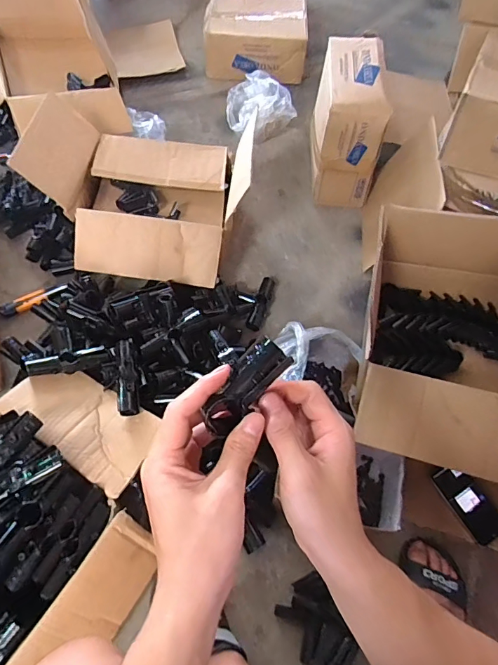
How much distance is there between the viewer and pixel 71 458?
0.658 meters

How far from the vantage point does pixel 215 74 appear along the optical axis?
143.8 cm

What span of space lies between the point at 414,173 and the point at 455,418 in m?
0.651

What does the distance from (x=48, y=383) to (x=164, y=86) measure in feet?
3.810

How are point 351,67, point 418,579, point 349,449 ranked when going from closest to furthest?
point 349,449
point 418,579
point 351,67

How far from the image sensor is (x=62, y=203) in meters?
0.902

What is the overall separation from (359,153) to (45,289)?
0.800 metres

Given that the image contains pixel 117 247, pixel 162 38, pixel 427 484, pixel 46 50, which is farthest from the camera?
pixel 162 38

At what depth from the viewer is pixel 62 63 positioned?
1.195 meters

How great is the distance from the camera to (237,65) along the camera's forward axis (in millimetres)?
1428

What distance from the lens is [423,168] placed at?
39.42 inches

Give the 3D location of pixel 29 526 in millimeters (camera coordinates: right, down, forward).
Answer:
(-303, 267, 588)

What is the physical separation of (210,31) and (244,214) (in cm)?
69.7

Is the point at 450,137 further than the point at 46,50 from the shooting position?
No

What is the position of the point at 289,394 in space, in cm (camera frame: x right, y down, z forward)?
(3.2, 4.9, 33.6)

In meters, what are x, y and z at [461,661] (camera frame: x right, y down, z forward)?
(0.157, 0.242, 0.312)

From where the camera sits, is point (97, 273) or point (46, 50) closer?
point (97, 273)

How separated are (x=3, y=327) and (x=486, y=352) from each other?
40.29 inches

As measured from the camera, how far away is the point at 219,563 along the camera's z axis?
263mm

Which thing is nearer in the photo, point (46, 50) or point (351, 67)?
point (351, 67)

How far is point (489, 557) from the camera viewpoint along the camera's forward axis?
73.4cm

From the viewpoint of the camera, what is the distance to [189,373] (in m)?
0.781

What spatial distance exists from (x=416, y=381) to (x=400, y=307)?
9.80 inches
